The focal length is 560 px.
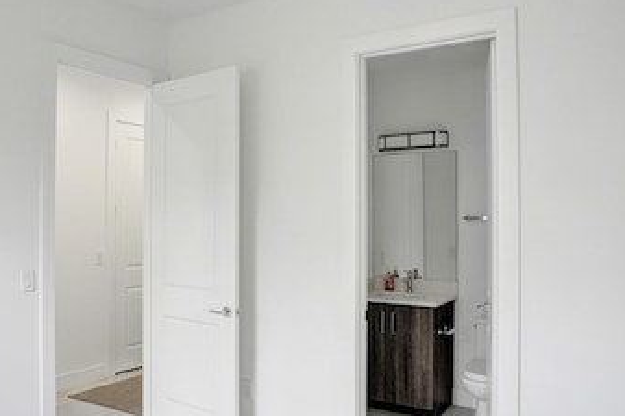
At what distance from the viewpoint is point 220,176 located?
3.30 m

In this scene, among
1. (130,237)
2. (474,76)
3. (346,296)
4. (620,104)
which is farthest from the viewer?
(130,237)

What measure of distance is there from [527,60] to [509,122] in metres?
0.29

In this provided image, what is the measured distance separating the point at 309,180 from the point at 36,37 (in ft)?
5.53

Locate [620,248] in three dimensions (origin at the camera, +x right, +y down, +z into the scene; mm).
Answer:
(1283, 169, 2449)

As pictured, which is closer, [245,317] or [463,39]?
[463,39]

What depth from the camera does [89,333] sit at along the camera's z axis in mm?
4776

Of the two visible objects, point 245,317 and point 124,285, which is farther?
point 124,285

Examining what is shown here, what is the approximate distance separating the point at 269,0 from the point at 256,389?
92.9 inches

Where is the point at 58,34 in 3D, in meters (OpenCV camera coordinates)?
(-1.43, -0.98, 3.07)

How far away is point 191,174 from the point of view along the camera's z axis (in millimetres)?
3449

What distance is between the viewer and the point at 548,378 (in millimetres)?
2587

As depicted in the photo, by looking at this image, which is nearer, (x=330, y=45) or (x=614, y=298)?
(x=614, y=298)

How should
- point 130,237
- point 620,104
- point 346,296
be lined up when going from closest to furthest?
1. point 620,104
2. point 346,296
3. point 130,237

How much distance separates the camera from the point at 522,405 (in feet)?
8.64

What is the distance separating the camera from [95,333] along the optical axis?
4.82 metres

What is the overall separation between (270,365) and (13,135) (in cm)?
193

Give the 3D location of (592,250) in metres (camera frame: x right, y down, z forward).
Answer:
(1.19, 0.18, 2.50)

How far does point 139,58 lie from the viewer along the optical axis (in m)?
3.59

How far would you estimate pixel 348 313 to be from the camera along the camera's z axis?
10.1ft

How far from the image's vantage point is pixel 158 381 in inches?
142

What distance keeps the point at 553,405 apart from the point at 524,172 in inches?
41.1

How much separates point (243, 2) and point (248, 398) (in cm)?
245
